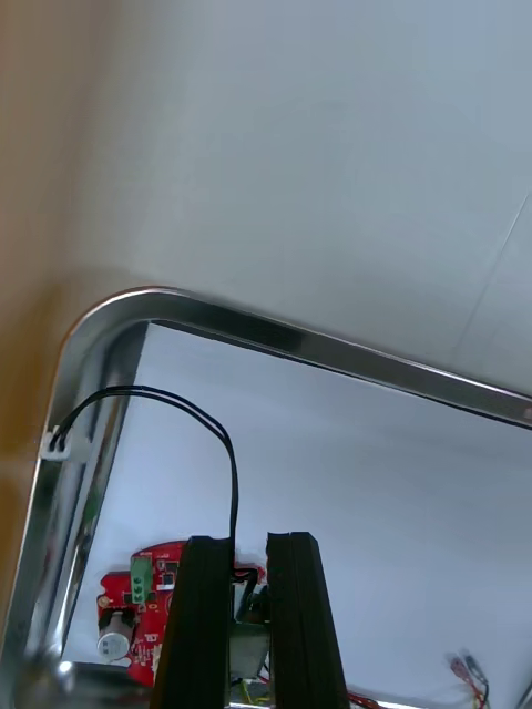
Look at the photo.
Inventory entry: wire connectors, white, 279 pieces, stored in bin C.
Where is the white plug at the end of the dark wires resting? It is resting on the left rim of the metal tray.
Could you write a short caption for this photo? A gripper reaches over electronic parts and wires in a shiny metal tray.
What depth would a depth sensor at the camera report for the point at 306,215? A rough figure will do. Spell it out. eighteen centimetres
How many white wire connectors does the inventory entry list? The entry lists 279 pieces.
So how far is the point at 185,437 from the point at 418,455? A rough figure will do. Spell it out. twelve centimetres
Distance between the shiny metal tray near 333,347 and the point at 306,215 please
A rough figure will do. Spell it out. six centimetres
please estimate depth for the shiny metal tray near 333,347
A rough figure will do. Spell it out. seventeen centimetres
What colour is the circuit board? Red
